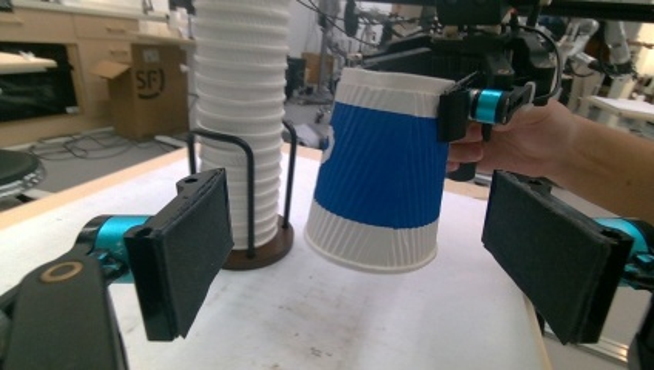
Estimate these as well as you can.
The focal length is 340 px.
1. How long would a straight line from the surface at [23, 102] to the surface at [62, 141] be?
Approximately 29.2 cm.
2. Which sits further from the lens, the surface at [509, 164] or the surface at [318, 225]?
That would be the surface at [509, 164].
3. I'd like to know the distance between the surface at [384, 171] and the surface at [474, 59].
Roughly 10.7 cm in a straight line.
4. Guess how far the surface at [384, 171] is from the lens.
14.9 cm.
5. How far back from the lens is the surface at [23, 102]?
Estimated at 205.7 cm.
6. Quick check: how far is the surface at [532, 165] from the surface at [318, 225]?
About 19.9 cm apart.
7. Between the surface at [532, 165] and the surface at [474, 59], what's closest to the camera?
Going with the surface at [474, 59].
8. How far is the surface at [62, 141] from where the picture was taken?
221.4 cm, roughly.
